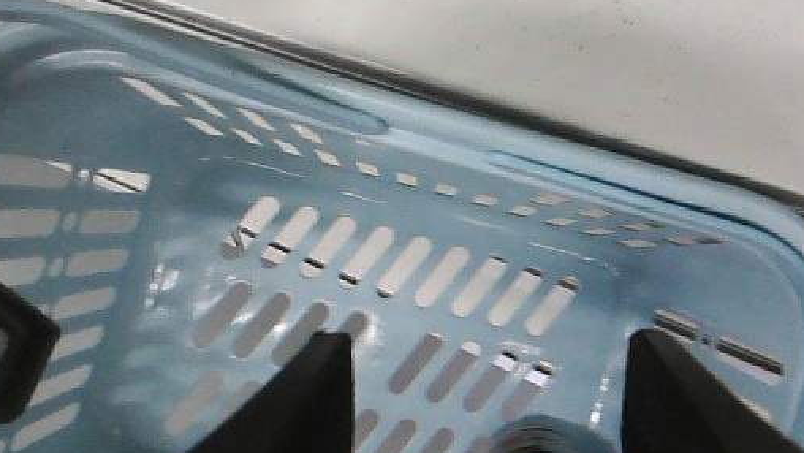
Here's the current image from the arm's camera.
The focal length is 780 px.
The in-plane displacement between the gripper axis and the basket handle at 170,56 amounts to 3.1 inches to the left and 1.2 inches up.
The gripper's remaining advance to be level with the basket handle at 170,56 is 3.9 inches.
